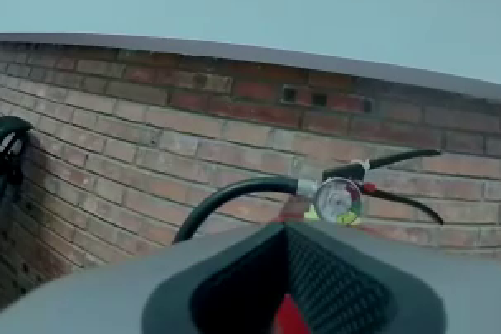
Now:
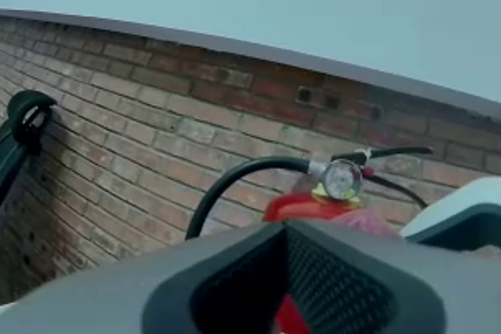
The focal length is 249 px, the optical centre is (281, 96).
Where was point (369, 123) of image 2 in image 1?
[361, 117]
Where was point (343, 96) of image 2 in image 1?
[330, 91]
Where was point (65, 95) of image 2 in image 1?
[41, 117]
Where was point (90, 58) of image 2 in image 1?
[63, 76]
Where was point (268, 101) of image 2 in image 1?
[252, 104]
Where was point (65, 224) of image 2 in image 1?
[56, 252]
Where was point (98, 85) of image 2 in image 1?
[73, 103]
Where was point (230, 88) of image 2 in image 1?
[210, 94]
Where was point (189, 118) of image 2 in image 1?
[169, 130]
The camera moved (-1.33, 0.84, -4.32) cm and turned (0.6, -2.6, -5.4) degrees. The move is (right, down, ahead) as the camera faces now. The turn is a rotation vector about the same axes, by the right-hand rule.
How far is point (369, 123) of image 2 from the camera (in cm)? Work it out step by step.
In image 1: (361, 117)
Lens distortion: small
Corrected for the turn = (361, 117) rotated by (-0.6, 2.6, 5.4) degrees = (371, 128)
Parallax in y = 128 − 123 = 5 px, too small to triangulate
Depth by eye ≈ 62.4 cm
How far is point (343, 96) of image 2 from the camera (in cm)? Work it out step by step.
In image 1: (330, 91)
Lens distortion: small
Corrected for the turn = (330, 91) rotated by (-0.6, 2.6, 5.4) degrees = (342, 99)
Parallax in y = 99 − 96 = 3 px, too small to triangulate
Depth by eye ≈ 65.2 cm
